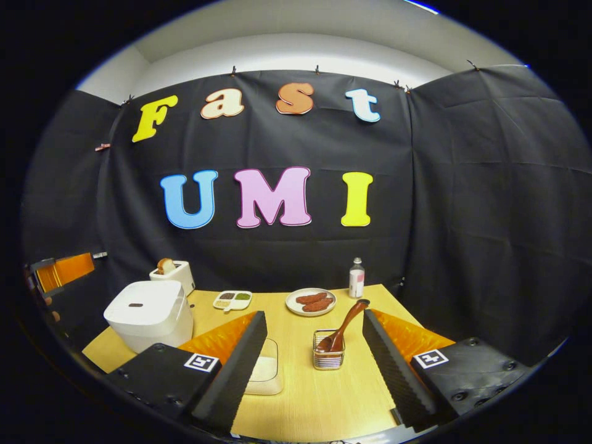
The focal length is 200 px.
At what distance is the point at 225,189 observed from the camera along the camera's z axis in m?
0.901

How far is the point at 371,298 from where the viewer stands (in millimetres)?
738

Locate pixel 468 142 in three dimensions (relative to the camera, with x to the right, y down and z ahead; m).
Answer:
(0.846, -0.470, 0.620)

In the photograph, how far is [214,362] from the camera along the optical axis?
62 millimetres

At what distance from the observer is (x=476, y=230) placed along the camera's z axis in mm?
618

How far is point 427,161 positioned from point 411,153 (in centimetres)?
14.4

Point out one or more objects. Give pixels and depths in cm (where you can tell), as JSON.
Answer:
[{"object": "toaster", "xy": [172, 274], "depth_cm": 69.8}, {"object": "wire chopstick holder", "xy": [328, 359]}, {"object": "small bottle", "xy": [356, 279], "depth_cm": 73.8}, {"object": "divided tray", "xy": [232, 300], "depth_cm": 76.9}, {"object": "yellow table", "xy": [306, 401]}, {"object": "white rice cooker", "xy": [150, 312]}]

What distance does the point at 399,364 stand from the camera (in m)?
0.058

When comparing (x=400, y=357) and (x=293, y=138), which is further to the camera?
(x=293, y=138)

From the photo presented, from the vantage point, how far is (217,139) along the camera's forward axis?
0.867 meters

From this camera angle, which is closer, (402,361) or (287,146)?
(402,361)

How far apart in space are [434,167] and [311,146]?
693mm

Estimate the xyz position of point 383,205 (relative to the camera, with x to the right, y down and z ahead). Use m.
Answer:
(0.470, -0.103, 1.000)

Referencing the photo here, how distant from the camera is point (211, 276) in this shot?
93.8 centimetres

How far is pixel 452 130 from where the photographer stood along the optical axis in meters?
0.702

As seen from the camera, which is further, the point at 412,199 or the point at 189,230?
the point at 412,199

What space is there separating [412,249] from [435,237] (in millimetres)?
178

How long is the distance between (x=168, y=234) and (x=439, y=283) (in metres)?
1.437
